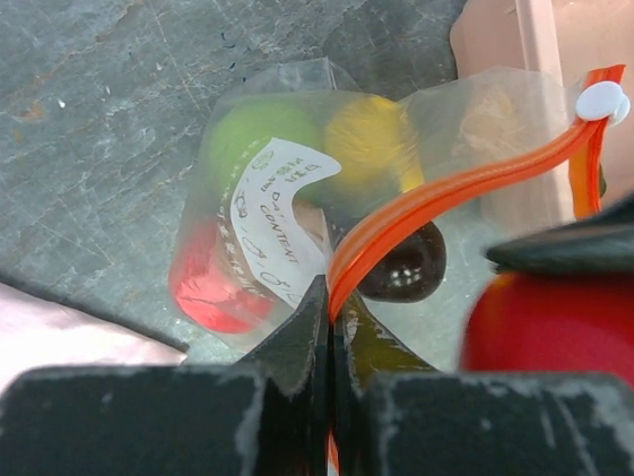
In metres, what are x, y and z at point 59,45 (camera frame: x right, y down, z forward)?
(-0.179, -0.134, 0.309)

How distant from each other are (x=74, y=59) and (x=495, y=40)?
28.3 centimetres

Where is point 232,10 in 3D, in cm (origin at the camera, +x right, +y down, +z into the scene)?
(-6.2, -16.5, 31.7)

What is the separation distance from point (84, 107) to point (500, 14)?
0.282 metres

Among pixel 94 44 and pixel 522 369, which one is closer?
pixel 522 369

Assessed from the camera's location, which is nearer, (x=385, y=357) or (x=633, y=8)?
(x=385, y=357)

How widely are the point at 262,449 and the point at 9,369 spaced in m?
0.352

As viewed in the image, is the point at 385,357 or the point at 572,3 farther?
the point at 572,3

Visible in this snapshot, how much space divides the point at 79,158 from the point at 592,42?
41.9cm

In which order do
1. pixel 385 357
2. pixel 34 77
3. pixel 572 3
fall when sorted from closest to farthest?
pixel 385 357
pixel 34 77
pixel 572 3

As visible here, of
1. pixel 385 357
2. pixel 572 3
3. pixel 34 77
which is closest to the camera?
pixel 385 357

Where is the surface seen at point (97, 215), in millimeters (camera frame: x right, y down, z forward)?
(-161, -17, 330)

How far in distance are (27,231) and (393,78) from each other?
29.5 centimetres

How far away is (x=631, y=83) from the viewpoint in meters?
0.362

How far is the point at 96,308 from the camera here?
0.341 meters

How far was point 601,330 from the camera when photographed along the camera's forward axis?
0.272 feet

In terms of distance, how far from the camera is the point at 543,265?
0.084 metres

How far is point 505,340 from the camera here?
0.088 meters

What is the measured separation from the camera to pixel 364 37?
33.1 cm

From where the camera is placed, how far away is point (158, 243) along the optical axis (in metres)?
0.339

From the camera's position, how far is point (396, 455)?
1.18 inches

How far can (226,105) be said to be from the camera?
32.4cm

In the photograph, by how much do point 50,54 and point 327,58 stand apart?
0.194m
